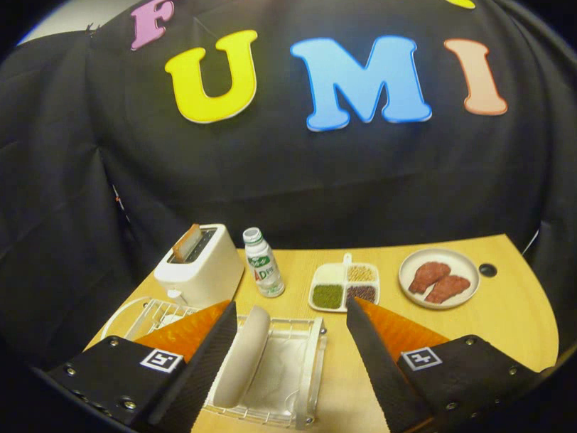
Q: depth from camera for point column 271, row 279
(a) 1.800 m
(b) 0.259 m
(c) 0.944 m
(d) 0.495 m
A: d
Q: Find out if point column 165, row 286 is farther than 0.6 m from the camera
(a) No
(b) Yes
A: a
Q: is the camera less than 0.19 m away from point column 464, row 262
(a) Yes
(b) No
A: b
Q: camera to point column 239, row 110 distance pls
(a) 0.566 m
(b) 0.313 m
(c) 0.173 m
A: a
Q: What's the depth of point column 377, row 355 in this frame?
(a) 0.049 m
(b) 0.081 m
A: b
